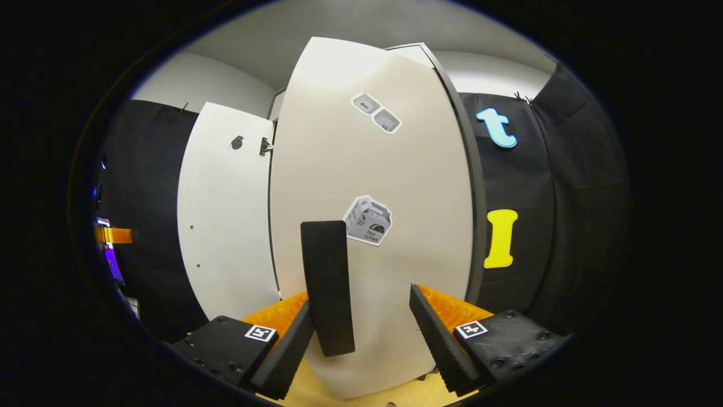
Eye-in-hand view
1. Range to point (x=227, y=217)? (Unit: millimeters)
340 millimeters
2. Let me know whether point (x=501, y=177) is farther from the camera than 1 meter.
No
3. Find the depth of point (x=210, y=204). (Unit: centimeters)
29.7 centimeters
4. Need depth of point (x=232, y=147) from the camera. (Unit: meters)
0.345 meters
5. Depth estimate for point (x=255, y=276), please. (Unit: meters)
0.388 meters
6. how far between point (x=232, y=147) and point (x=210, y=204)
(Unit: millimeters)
175 millimeters
